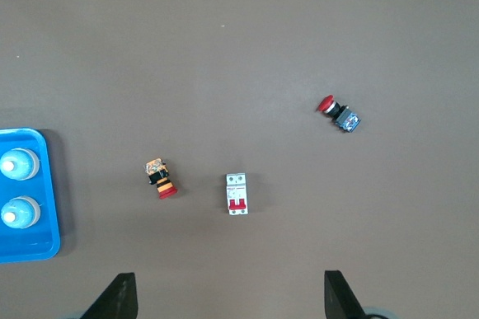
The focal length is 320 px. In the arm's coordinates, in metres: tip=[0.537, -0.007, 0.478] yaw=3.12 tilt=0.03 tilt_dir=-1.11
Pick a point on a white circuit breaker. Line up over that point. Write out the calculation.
White circuit breaker: pixel (236, 180)
Spot straight below the gripper: (247, 168)
Offset right in the image ≈ -0.020 m
Offset up in the image ≈ -0.018 m
Image right, in the arm's axes = (cos(yaw), sin(yaw)) = (cos(3.12), sin(3.12)) = (-1.000, 0.022)
Image up, in the arm's axes = (-sin(yaw), cos(yaw)) = (-0.022, -1.000)
Move = offset right · image right + offset up · image up = -0.020 · (-1.000, 0.022) + (-0.018) · (-0.022, -1.000) = (0.020, 0.018) m
New position = tip + move = (0.537, -0.007) + (0.020, 0.018) = (0.557, 0.011) m
Distance to move = √(0.020² + 0.018²) = 0.027 m
Already lined up (within 0.02 m)? 0.027 ≥ 0.02, so no
